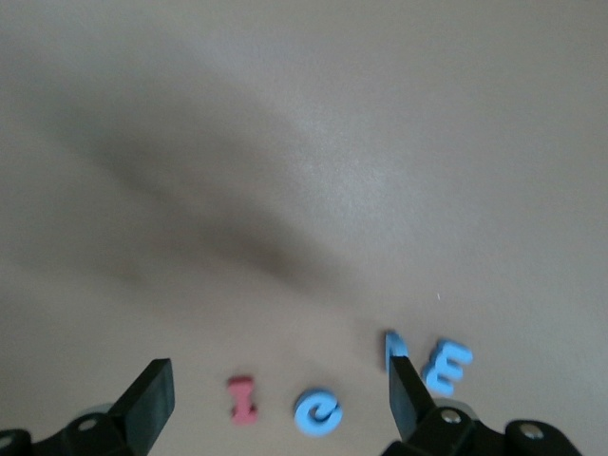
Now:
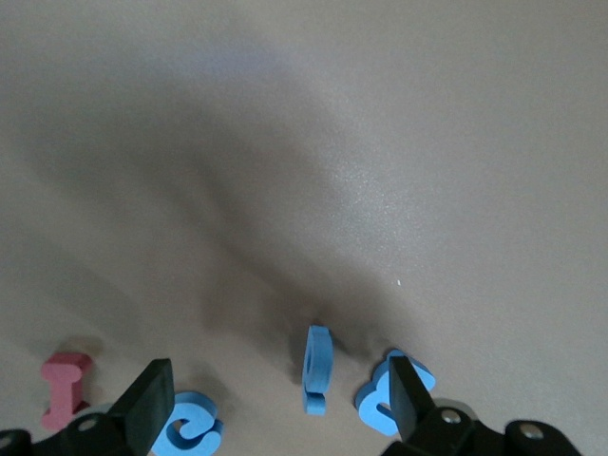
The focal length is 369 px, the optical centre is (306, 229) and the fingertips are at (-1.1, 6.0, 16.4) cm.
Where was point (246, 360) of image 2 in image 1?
[350, 361]
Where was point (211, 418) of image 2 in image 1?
[334, 402]
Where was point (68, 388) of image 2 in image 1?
[245, 397]
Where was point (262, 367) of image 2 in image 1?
[360, 364]
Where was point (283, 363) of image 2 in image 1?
[373, 359]
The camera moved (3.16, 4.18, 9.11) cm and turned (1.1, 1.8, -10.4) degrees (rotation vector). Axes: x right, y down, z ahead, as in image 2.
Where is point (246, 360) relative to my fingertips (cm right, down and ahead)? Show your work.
In image 1: (350, 361)
Lens distortion: small
Without the rotation = (350, 361) rotated by (-1.1, -1.8, 10.4) degrees = (313, 373)
Disparity in x = 313 - 246 = 67 px
Pixels from centre = 313 - 306 = 7 px
Depth = (focal length * move right - pixels from centre * move ahead) / disparity = (369 * 3.16 - 7 * 9.11) / 67 = (1166.04 - 63.77) / 67 = 1102.27 / 67 = 16.5 cm
Right of the camera = (x - centre x) * depth / focal length = (246 - 306) * 16.5 / 369 = -2.7 cm
Down from the camera = (y - centre y) * depth / focal length = (360 - 229) * 16.5 / 369 = 5.9 cm
From the fingertips = (right, down, depth) - fingertips = (-2.7, 5.9, 16.5) - (-1.1, 6.0, 16.4) = (-1.6, -0.1, 0.1) cm
Between the fingers? yes
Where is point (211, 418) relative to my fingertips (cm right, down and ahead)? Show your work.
In image 1: (334, 402)
Lens distortion: small
Without the rotation = (334, 402) rotated by (-1.1, -1.8, 10.4) degrees = (290, 412)
Disparity in x = 290 - 211 = 79 px
Pixels from centre = 290 - 306 = -16 px
Depth = (focal length * move right - pixels from centre * move ahead) / disparity = (369 * 3.16 - (-16) * 9.11) / 79 = (1166.04 - (-145.76)) / 79 = 1311.8 / 79 = 16.6 cm
Right of the camera = (x - centre x) * depth / focal length = (211 - 306) * 16.6 / 369 = -4.3 cm
Down from the camera = (y - centre y) * depth / focal length = (418 - 229) * 16.6 / 369 = 8.5 cm
From the fingertips = (right, down, depth) - fingertips = (-4.3, 8.5, 16.6) - (-1.1, 6.0, 16.4) = (-3.2, 2.5, 0.2) cm
Between the fingers? no
